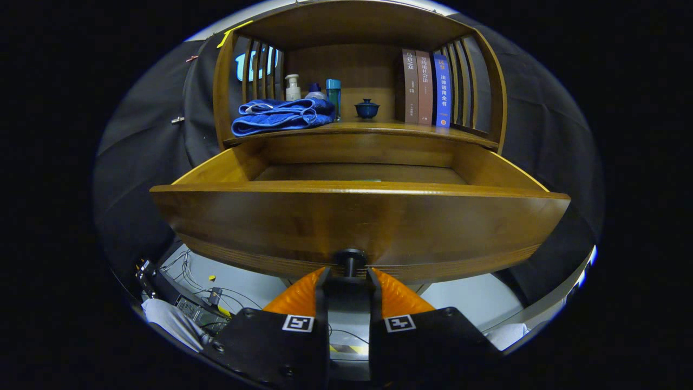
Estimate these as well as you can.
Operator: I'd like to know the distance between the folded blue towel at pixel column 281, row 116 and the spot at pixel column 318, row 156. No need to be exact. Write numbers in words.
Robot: one hundred forty-eight millimetres
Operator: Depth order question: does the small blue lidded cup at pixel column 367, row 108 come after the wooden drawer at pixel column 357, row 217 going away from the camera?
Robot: yes
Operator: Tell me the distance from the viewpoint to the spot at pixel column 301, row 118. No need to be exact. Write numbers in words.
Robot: two hundred fifty-three millimetres
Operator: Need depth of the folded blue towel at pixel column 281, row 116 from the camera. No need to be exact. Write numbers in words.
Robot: two hundred fifty-two millimetres
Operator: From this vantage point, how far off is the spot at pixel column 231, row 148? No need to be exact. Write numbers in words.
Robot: two hundred sixty-six millimetres
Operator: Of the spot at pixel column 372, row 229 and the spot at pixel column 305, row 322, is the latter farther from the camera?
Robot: no
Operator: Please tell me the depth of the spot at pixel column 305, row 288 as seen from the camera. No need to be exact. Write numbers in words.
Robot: one hundred three millimetres
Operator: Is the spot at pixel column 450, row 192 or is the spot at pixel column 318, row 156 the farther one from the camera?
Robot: the spot at pixel column 318, row 156
